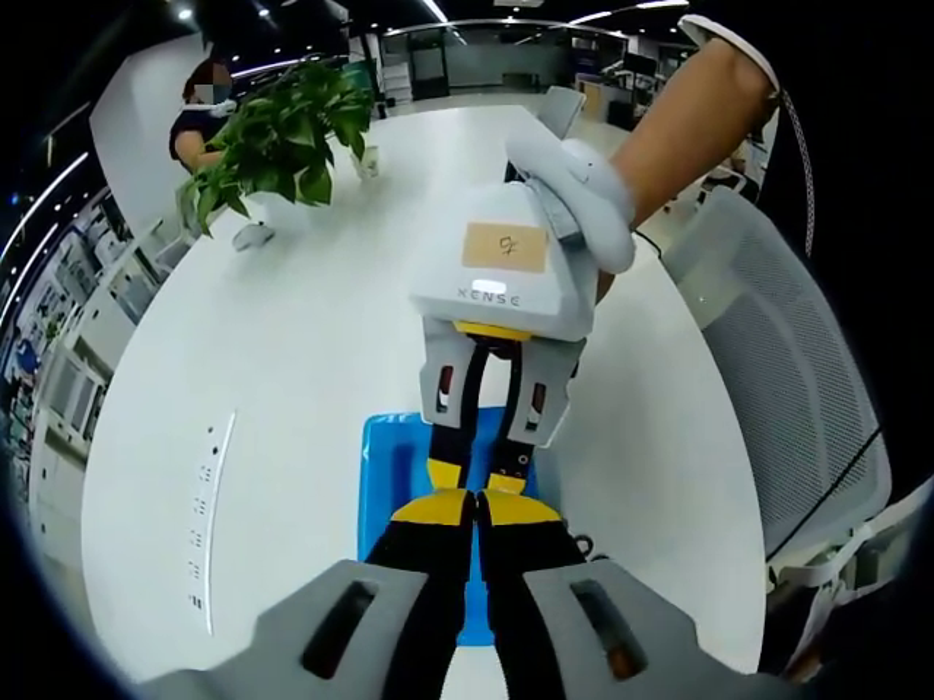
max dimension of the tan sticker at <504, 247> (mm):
25
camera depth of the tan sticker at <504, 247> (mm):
92
